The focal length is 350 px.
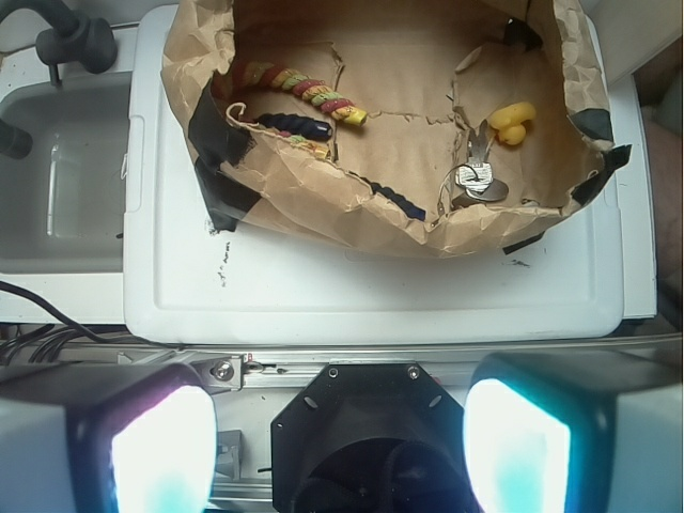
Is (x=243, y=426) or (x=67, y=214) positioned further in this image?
(x=67, y=214)

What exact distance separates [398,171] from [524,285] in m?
0.138

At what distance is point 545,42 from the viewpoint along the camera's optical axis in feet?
0.794

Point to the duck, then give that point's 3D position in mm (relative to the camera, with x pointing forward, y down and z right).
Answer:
(514, 120), at (260, -108, 144)

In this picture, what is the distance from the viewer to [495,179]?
0.926 ft

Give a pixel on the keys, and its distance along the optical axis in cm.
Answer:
[475, 176], 28.0 cm

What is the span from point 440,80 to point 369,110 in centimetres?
6.6

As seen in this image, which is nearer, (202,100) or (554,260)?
(202,100)

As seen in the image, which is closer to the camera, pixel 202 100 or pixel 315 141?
pixel 202 100

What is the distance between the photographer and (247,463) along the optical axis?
0.277 metres

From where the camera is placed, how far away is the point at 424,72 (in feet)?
0.955

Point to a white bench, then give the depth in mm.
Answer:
(374,299), 281 mm

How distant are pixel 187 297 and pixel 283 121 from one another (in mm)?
161

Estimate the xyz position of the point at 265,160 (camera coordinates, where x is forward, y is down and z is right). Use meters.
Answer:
(0.172, -0.049, -0.029)

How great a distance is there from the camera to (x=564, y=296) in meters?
0.279

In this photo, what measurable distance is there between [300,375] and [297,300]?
0.194 ft

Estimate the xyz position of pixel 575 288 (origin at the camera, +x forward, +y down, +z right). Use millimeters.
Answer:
(279, 22, 206)

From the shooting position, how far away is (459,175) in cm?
28.4

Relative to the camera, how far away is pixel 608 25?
0.264 metres

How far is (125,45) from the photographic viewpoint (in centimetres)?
31.1
